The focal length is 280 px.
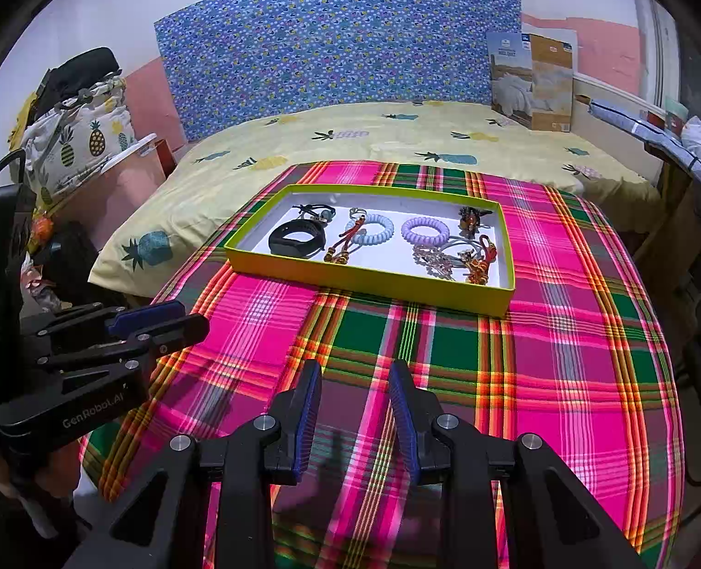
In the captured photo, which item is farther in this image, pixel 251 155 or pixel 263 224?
pixel 251 155

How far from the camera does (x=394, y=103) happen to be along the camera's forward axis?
124.5 cm

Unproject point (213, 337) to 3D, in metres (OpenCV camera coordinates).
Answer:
(-0.126, 0.047, 0.234)

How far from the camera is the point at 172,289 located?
0.289m

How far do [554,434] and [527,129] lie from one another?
1404 mm

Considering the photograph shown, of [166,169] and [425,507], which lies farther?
[166,169]

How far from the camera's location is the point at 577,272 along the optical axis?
0.801ft

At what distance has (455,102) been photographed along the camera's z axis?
1.251m

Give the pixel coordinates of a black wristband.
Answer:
[295,240]

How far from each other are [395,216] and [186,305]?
26.5 centimetres

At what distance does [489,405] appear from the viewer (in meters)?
0.167

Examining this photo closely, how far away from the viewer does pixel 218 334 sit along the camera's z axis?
0.236 metres

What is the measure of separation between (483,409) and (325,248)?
22.1 centimetres

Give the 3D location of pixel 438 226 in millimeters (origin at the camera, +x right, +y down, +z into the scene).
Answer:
(99, -67, 306)

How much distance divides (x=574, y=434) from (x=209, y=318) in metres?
0.330

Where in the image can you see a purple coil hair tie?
[423,230]

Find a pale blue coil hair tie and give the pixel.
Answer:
[378,229]

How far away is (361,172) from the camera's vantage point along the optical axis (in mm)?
451

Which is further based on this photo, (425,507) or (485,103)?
(485,103)

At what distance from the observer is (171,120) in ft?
3.675

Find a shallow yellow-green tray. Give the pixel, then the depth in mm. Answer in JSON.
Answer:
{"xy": [356, 283], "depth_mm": 245}
